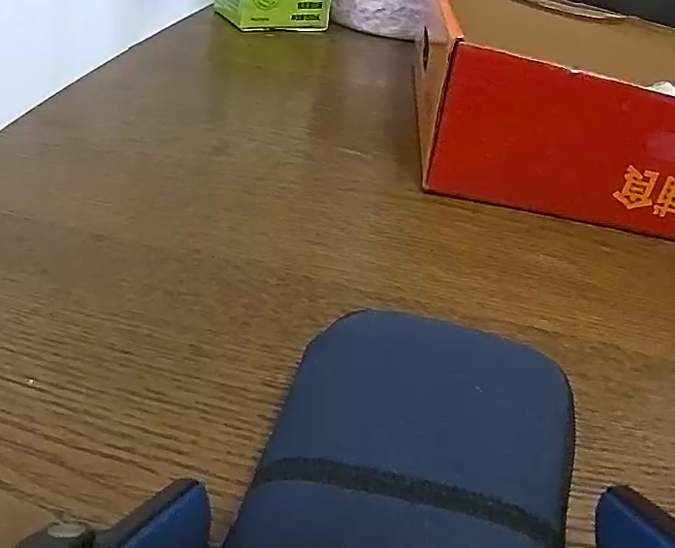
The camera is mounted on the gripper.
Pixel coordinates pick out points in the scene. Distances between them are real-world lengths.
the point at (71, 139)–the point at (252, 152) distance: 8.8 centimetres
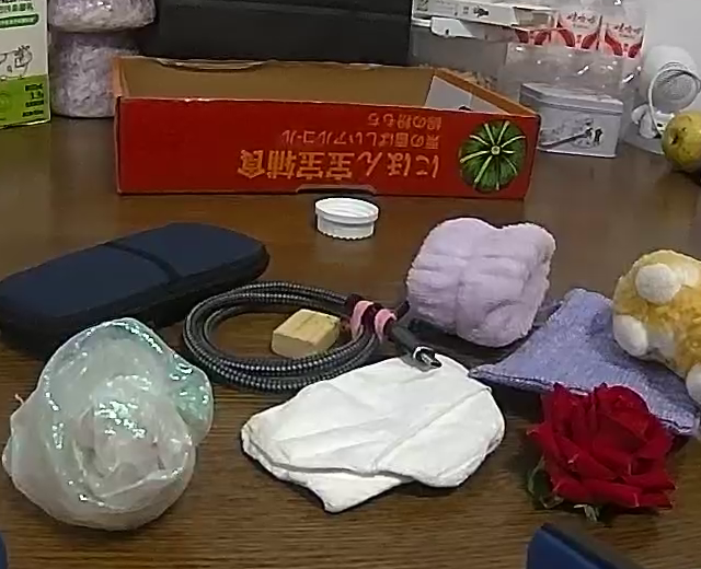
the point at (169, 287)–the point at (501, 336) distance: 15.6 centimetres
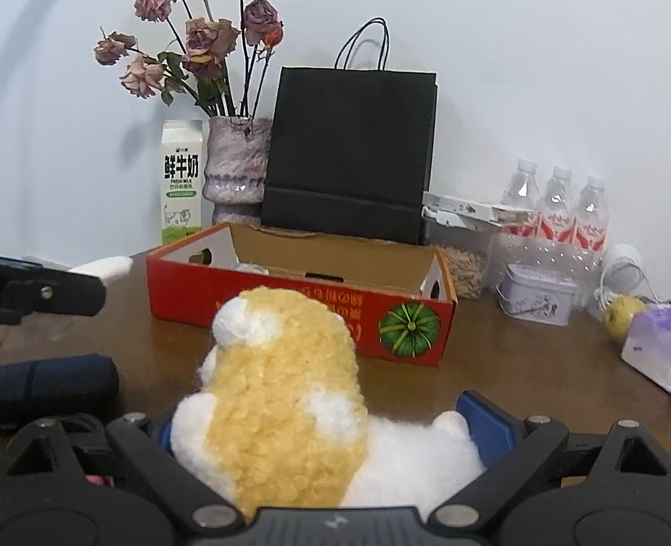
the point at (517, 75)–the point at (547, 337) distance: 42.5 centimetres
